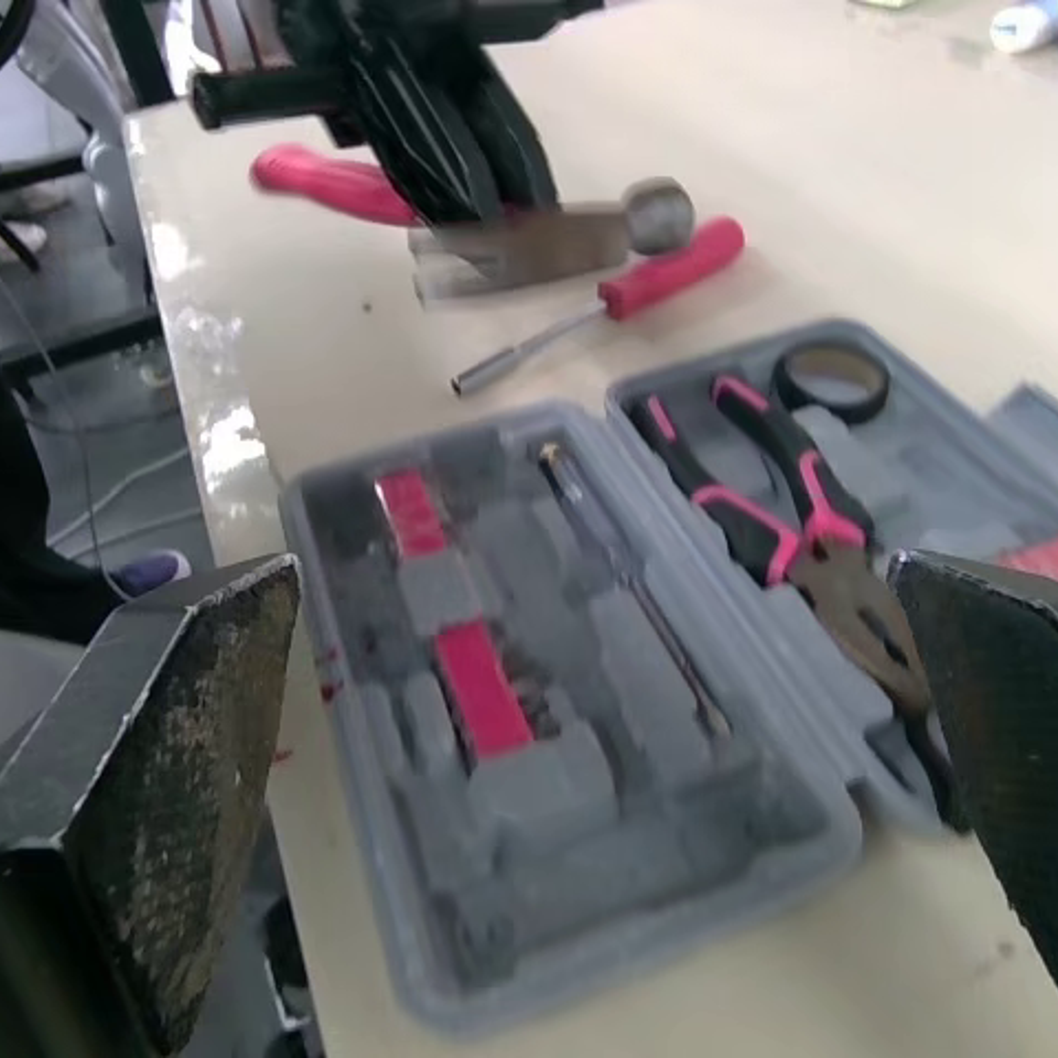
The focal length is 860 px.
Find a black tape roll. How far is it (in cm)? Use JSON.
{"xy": [814, 362], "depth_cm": 33.6}
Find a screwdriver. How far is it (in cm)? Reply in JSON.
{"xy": [657, 276], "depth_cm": 39.5}
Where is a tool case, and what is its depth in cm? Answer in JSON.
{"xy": [560, 847], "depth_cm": 22.6}
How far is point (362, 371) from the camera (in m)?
0.39
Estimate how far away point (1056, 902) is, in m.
0.07
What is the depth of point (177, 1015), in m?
0.07
